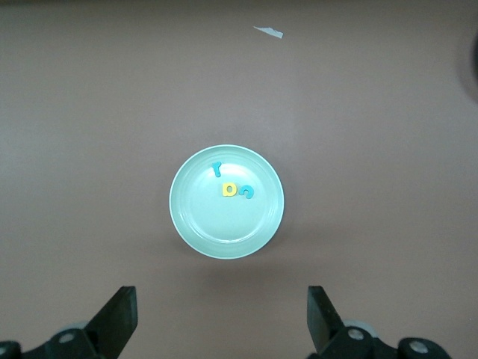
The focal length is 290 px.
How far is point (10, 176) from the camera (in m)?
0.53
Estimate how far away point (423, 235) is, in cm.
51.8
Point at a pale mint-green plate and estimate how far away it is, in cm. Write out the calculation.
Pixel: (226, 227)
Opposite edges: (169, 201), (283, 201)
Apparent span = 283 - 169 = 114 px
Real span ≈ 19.7 cm
Distance from the camera = focal length × real span / apparent span = 290 × 19.7 / 114 = 50.1 cm
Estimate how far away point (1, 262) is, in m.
0.54
